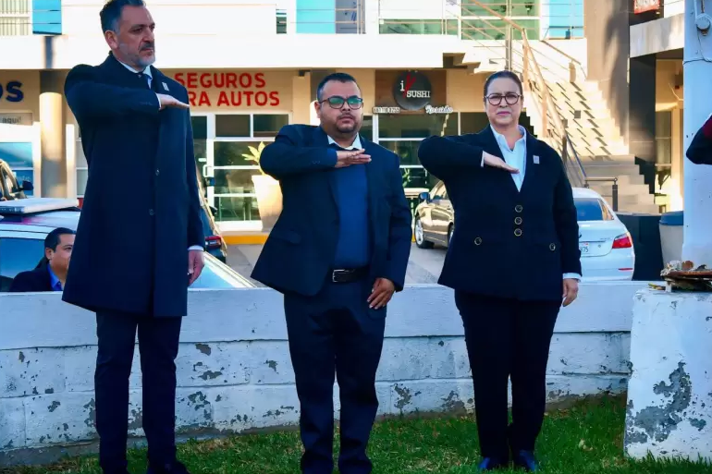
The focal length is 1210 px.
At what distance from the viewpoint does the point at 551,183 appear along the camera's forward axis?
19.5 feet

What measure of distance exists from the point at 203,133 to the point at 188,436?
22675mm

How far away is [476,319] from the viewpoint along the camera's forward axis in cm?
588

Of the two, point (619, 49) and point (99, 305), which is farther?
point (619, 49)

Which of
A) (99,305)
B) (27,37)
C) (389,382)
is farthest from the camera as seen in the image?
(27,37)

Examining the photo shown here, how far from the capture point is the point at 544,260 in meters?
5.80

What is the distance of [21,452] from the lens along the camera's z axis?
6.04m

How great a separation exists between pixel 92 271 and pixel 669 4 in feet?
68.4

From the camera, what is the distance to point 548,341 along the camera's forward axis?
591 centimetres

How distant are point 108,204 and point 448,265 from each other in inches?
65.9

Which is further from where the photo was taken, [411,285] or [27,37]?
[27,37]

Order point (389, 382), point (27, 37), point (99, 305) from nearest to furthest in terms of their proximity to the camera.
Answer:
point (99, 305)
point (389, 382)
point (27, 37)

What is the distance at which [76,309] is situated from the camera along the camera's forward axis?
6146 millimetres

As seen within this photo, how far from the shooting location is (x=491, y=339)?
5844mm

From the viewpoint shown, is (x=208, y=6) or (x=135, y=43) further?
(x=208, y=6)

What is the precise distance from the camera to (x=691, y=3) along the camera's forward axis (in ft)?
20.6

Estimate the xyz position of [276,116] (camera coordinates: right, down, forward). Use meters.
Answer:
(-1.90, -2.85, 28.79)

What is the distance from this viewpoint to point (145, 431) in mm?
5512

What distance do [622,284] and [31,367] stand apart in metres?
3.27

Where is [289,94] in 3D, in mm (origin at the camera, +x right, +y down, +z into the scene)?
(-1566, -3375, 28734)

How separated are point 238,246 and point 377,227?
20.0 meters

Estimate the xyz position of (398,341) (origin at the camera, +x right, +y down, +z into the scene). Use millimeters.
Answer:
(237, 576, 6671)

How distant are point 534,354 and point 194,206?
1771 mm
